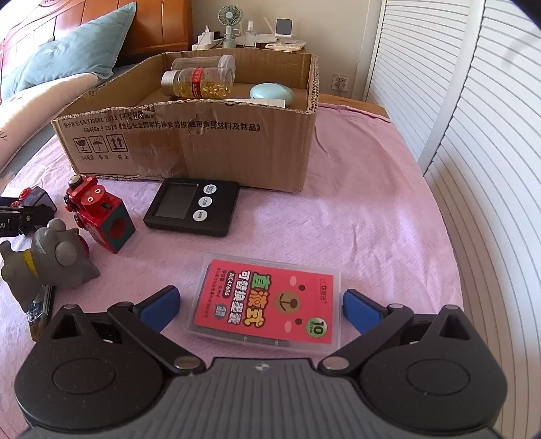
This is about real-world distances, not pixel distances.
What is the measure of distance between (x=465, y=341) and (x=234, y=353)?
11.6 centimetres

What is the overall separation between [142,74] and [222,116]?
25.5 cm

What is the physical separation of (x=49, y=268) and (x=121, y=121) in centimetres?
12.7

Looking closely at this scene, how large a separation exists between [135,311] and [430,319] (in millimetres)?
116

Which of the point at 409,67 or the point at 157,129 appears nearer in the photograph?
the point at 157,129

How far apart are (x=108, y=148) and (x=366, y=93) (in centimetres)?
124.3

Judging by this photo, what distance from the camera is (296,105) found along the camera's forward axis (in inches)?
11.45

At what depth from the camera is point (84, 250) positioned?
147mm

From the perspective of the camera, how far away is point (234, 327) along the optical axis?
0.132 meters

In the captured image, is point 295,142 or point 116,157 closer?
point 295,142

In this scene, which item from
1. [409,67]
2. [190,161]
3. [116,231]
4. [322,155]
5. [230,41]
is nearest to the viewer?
[116,231]

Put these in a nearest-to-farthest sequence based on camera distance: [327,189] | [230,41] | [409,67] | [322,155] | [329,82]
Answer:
1. [327,189]
2. [322,155]
3. [409,67]
4. [230,41]
5. [329,82]

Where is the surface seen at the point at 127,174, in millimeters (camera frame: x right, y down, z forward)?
(-131, -56, 217)

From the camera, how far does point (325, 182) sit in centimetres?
22.3

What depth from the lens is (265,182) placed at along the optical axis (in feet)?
0.657

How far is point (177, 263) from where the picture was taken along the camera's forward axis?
16.6 cm

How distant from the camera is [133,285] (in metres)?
0.154

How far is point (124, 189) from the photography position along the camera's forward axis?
213 millimetres

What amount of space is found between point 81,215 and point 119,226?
31 millimetres

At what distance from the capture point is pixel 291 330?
0.131m

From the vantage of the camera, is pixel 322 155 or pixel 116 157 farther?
pixel 322 155

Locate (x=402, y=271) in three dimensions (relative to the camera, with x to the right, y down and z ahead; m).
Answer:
(0.102, 0.029, 0.162)

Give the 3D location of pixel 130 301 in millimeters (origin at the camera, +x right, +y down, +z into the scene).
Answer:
(-88, 46, 147)
